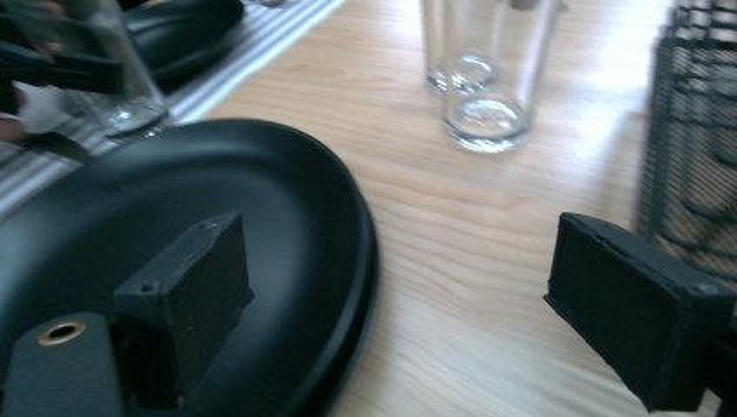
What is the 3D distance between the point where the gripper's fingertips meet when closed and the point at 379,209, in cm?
11.1

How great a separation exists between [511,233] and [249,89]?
26.3 cm

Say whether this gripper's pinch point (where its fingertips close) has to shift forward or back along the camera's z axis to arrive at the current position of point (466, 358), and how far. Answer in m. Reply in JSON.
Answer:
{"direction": "forward", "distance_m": 0.047}

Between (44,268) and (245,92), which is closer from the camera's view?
(44,268)

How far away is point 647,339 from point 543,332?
102mm

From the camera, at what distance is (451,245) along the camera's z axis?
0.652 feet

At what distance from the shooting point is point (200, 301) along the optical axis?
72 mm

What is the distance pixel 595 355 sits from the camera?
0.153 metres

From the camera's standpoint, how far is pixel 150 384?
6.5 cm

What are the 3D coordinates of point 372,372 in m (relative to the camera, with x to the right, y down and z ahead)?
(0.002, 0.071, 0.162)

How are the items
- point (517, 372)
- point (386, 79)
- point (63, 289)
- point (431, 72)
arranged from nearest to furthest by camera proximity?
point (517, 372) → point (63, 289) → point (431, 72) → point (386, 79)

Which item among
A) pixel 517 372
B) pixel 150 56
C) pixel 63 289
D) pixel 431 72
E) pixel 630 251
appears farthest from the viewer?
pixel 150 56

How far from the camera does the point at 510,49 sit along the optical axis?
191 millimetres

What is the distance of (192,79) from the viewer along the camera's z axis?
1.223 ft

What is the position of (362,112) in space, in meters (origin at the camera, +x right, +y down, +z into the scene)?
(-0.004, -0.074, 0.292)

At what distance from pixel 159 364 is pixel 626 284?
8.7cm

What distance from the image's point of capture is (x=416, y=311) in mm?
177

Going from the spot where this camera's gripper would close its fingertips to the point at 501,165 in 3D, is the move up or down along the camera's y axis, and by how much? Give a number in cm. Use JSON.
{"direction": "up", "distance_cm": 3.3}

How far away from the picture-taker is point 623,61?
287mm

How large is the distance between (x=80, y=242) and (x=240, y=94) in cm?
18.0

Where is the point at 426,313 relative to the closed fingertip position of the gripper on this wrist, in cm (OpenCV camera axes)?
(1.9, 4.3, 6.4)

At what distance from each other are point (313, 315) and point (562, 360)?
0.346 ft

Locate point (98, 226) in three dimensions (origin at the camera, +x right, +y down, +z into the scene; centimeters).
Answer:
(-16.0, 1.1, 22.3)

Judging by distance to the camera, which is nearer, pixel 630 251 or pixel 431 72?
pixel 630 251

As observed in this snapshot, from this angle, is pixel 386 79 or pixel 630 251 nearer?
pixel 630 251

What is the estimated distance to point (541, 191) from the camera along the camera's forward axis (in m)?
0.214
